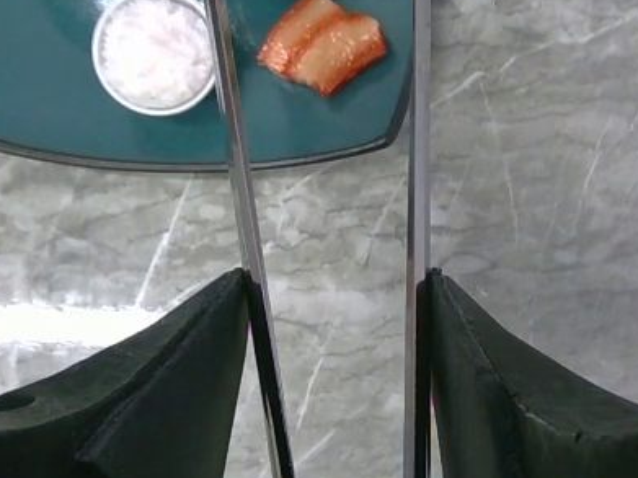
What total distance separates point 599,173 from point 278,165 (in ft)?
0.422

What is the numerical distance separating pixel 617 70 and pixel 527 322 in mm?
107

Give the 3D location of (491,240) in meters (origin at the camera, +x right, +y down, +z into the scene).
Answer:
(0.069, 0.001, 0.254)

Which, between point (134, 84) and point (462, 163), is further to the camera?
point (462, 163)

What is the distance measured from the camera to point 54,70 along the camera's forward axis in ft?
0.755

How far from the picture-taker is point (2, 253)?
257 millimetres

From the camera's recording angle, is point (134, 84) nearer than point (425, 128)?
Yes

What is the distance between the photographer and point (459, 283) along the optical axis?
25.7 cm

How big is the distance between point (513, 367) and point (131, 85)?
168 millimetres

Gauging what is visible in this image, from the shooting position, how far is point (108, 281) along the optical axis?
258 millimetres

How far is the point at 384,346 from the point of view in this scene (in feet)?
0.853

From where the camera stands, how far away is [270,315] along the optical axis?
255 mm

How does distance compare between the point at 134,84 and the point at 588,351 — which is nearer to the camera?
the point at 134,84

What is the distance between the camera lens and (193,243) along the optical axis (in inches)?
10.06

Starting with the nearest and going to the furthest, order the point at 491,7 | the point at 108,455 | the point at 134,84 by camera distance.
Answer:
the point at 108,455 < the point at 134,84 < the point at 491,7

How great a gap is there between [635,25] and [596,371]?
5.56 inches

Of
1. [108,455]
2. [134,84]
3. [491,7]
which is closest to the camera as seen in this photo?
[108,455]

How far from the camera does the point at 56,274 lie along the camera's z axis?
10.14 inches

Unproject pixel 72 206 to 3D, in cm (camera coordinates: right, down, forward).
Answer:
(-9.5, -1.3, 25.4)

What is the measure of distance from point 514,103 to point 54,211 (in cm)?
18.5

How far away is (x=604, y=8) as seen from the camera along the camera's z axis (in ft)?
0.796

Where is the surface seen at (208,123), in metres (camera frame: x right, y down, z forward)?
(-0.040, -0.042, 0.232)

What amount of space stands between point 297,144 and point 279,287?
6.0 cm
